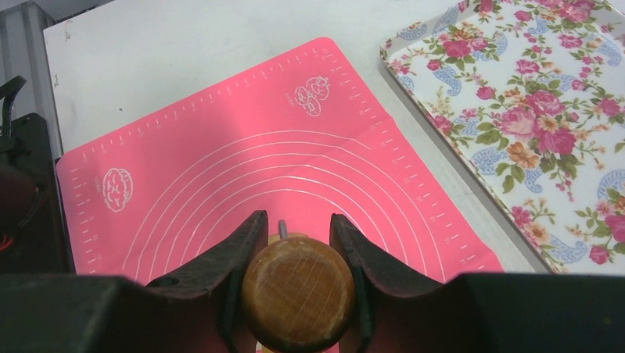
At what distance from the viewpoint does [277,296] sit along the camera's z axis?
0.081m

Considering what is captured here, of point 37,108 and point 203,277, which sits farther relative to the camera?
point 37,108

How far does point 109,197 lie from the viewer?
1.001ft

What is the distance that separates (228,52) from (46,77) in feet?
0.699

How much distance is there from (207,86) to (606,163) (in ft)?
1.185

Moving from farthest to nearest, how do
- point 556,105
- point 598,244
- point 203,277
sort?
point 556,105
point 598,244
point 203,277

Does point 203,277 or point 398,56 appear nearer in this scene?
point 203,277

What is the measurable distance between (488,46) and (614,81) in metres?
0.109

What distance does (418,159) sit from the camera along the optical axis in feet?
0.961

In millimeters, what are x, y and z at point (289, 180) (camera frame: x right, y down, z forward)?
(-20, 4, 295)

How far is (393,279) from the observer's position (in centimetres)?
7.7

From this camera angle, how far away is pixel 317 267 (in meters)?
0.085

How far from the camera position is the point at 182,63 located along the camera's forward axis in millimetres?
365

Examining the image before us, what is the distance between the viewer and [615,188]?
0.265 m

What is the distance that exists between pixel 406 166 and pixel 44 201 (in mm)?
323

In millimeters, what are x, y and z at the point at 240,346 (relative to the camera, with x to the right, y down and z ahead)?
(-19, 46, 90)

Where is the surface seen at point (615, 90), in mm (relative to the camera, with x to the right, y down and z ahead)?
(264, -75, 299)

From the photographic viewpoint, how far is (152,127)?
1.092 ft

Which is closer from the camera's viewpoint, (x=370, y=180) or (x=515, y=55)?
(x=370, y=180)

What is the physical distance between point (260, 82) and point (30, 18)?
1.081ft

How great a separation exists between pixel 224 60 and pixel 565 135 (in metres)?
0.327

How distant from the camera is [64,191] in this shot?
0.312 metres

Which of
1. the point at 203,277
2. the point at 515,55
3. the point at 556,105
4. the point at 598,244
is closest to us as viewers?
the point at 203,277
